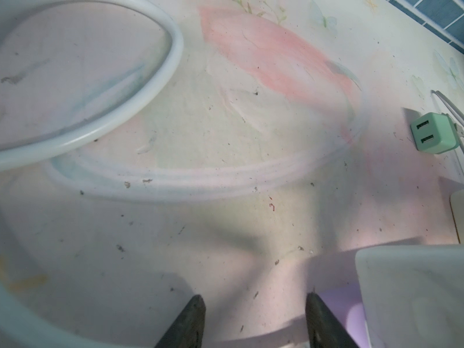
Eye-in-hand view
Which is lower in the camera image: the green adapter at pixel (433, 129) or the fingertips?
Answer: the fingertips
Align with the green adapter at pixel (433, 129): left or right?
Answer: right
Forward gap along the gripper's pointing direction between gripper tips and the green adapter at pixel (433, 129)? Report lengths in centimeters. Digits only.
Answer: 17.1
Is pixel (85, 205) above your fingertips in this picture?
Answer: yes
